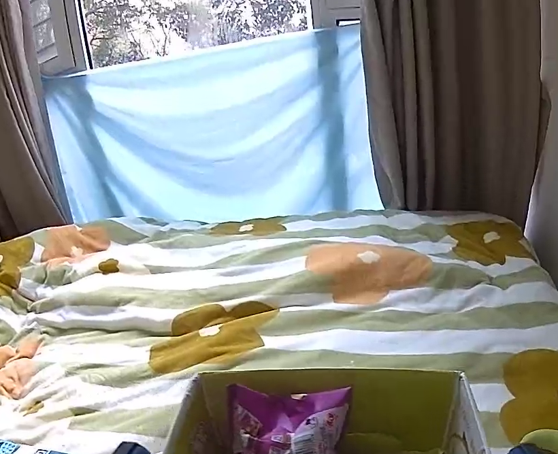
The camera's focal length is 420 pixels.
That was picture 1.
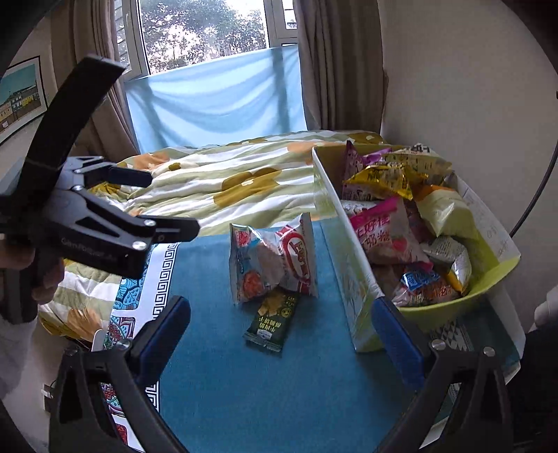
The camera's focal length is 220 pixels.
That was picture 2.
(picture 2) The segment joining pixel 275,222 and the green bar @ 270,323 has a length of 42.7 centimetres.
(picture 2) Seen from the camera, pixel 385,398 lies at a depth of 17.9 centimetres.
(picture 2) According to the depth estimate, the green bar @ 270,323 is 27.0 centimetres from the camera.
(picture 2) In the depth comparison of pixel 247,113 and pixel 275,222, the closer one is pixel 275,222.
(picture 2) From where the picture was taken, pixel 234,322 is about 28.1 centimetres away.
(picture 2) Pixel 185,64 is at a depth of 96.3 centimetres.
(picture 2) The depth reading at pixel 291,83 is 118.5 centimetres.
